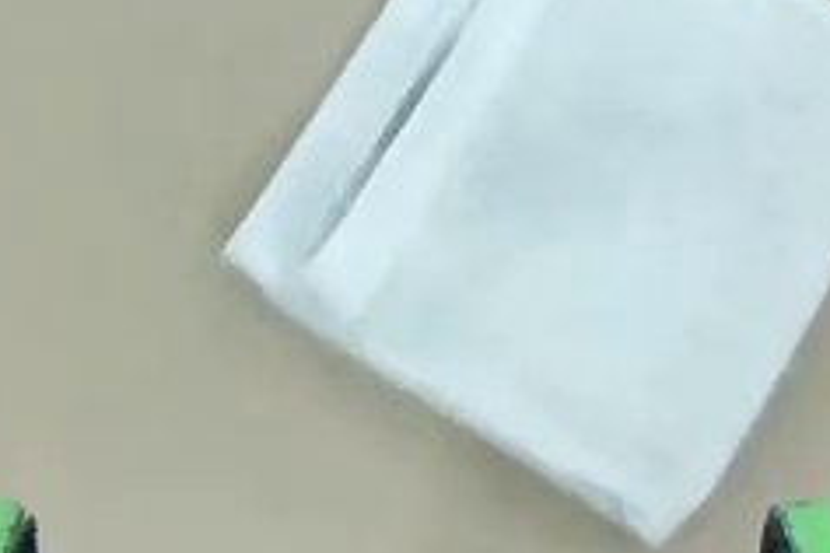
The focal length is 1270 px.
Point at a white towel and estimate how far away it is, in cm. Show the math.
Position in the image: (579, 194)
Opposite edges: (376, 24), (821, 302)
Size in pixels = √((821 - 376)² + (302 - 24)²) = 525 px
Real size ≈ 17.5 cm
Depth = focal length · real size / size in pixels = 1270 · 17.5 / 525 = 42.3 cm
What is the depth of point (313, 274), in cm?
38.2
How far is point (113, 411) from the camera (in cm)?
41.3
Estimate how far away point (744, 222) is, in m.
0.40
